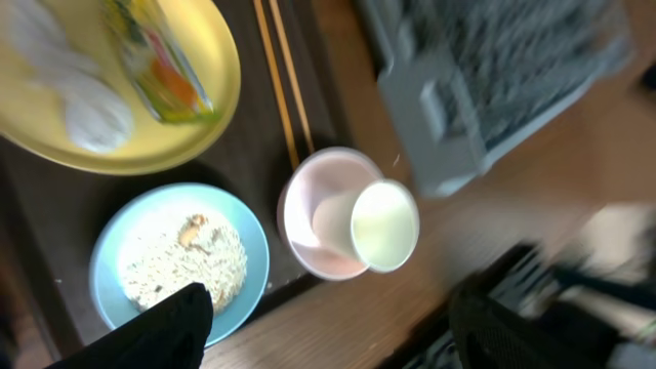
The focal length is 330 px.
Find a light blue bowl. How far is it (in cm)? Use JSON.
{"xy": [117, 311], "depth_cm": 22.9}
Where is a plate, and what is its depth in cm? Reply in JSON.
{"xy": [162, 145], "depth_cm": 27.8}
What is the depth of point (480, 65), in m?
0.457
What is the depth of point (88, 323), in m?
0.243
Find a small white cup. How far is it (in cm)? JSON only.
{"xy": [365, 220], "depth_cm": 34.9}
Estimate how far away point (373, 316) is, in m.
0.381
